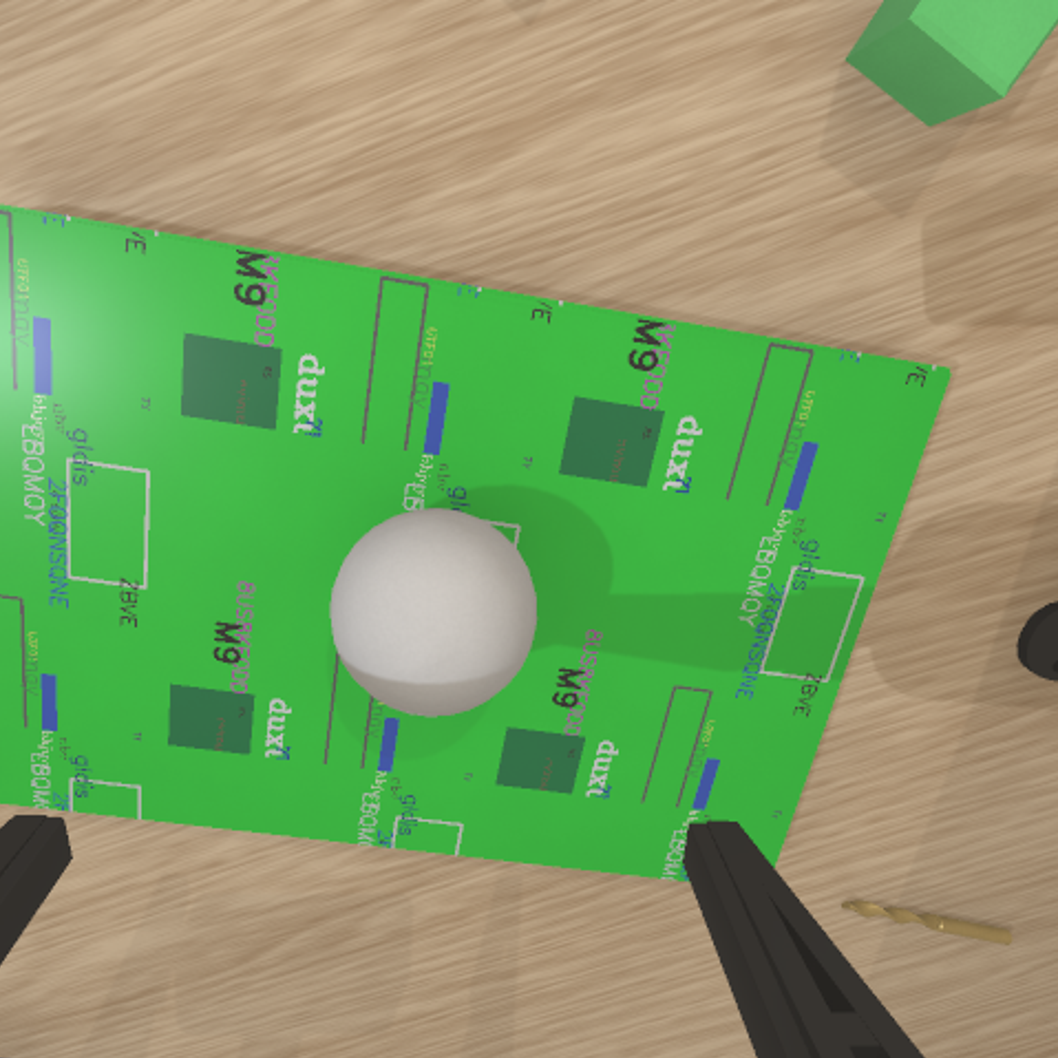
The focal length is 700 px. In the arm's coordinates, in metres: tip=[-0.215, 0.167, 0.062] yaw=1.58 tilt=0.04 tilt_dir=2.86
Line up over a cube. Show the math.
Cube: at (953, 51)
Spot straight below the gripper: (399, 696)
Gap right in the image ≈ 0.104 m
Gap up in the image ≈ 0.119 m
Image right, in the arm's axes = (cos(yaw), sin(yaw)) = (cos(1.58), sin(1.58)) = (-0.009, 1.000)
Image up, in the arm's axes = (-sin(yaw), cos(yaw)) = (-1.000, -0.009)
Move = gap right * image right + gap up * image up = 0.104 * (-0.009, 1.000) + 0.119 * (-1.000, -0.009) = (-0.120, 0.103) m
New position = tip + move = (-0.215, 0.167) + (-0.120, 0.103) = (-0.335, 0.270) m
Distance to move = sqrt((-0.120)^2 + 0.103^2) = 0.158 m
Lined up before the move (within 0.02 m)? 0.158 >= 0.02, so no
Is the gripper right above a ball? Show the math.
Ball: at (434, 612)
Spot straight below the gripper: (399, 696)
Gap right in the image ≈ 0.006 m
Gap up in the image ≈ 0.018 m
Image right, in the arm's axes = (cos(yaw), sin(yaw)) = (cos(1.58), sin(1.58)) = (-0.009, 1.000)
Image up, in the arm's axes = (-sin(yaw), cos(yaw)) = (-1.000, -0.009)
Move = gap right * image right + gap up * image up = 0.006 * (-0.009, 1.000) + 0.018 * (-1.000, -0.009) = (-0.018, 0.006) m
New position = tip + move = (-0.215, 0.167) + (-0.018, 0.006) = (-0.233, 0.173) m
Distance to move = sqrt((-0.018)^2 + 0.006^2) = 0.019 m
Lined up (within 0.02 m)? 0.019 < 0.02, so yes
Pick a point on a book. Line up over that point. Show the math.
Book: at (347, 407)
Spot straight below the gripper: (399, 696)
Gap right in the image ≈ -0.014 m
Gap up in the image ≈ 0.049 m
Image right, in the arm's axes = (cos(yaw), sin(yaw)) = (cos(1.58), sin(1.58)) = (-0.009, 1.000)
Image up, in the arm's axes = (-sin(yaw), cos(yaw)) = (-1.000, -0.009)
Move = gap right * image right + gap up * image up = -0.014 * (-0.009, 1.000) + 0.049 * (-1.000, -0.009) = (-0.049, -0.014) m
New position = tip + move = (-0.215, 0.167) + (-0.049, -0.014) = (-0.264, 0.153) m
Distance to move = sqrt((-0.049)^2 + (-0.014)^2) = 0.051 m
Lined up before the move (within 0.02 m)? 0.051 >= 0.02, so no
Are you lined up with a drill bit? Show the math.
Drill bit: at (933, 922)
Spot straight below the gripper: (399, 696)
Gap right in the image ≈ 0.166 m
Gap up in the image ≈ -0.115 m
Image right, in the arm's axes = (cos(yaw), sin(yaw)) = (cos(1.58), sin(1.58)) = (-0.009, 1.000)
Image up, in the arm's axes = (-sin(yaw), cos(yaw)) = (-1.000, -0.009)
Move = gap right * image right + gap up * image up = 0.166 * (-0.009, 1.000) + (-0.115) * (-1.000, -0.009) = (0.114, 0.167) m
New position = tip + move = (-0.215, 0.167) + (0.114, 0.167) = (-0.101, 0.334) m
Distance to move = sqrt(0.114^2 + 0.167^2) = 0.202 m
Lined up (within 0.02 m)? 0.202 >= 0.02, so no
